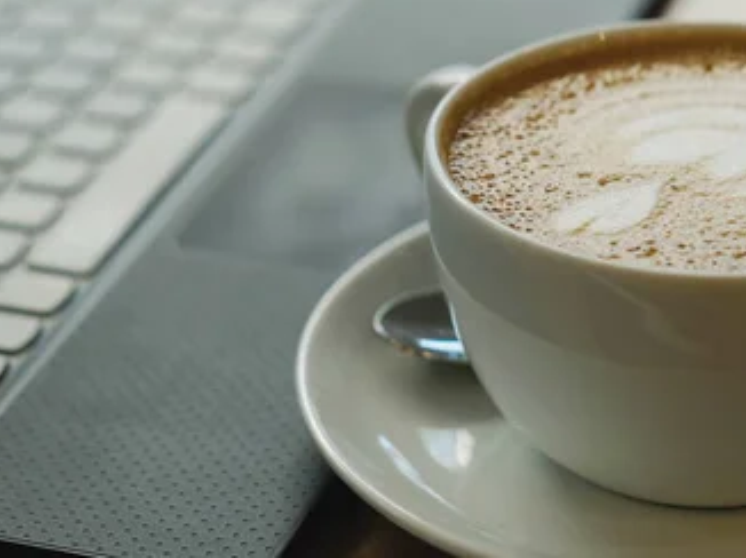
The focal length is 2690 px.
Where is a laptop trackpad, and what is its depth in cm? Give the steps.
Location: (316, 179)
Endpoints: (195, 245), (401, 129)
Size in the image = √((401 - 195)² + (245 - 129)²) = 236 px
Physical size ≈ 5.5 cm
Distance = focal length × physical size / size in the image = 2690 × 5.5 / 236 = 62.7 cm
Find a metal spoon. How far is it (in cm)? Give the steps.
Location: (422, 328)
Endpoints: (383, 305), (467, 355)
Size in the image = √((467 - 383)² + (355 - 305)²) = 98 px
Physical size ≈ 2.0 cm
Distance = focal length × physical size / size in the image = 2690 × 2.0 / 98 = 54.9 cm
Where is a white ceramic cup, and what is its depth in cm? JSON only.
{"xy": [701, 330], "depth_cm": 46.6}
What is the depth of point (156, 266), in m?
0.588
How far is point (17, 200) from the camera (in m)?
0.623
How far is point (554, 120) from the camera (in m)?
0.533
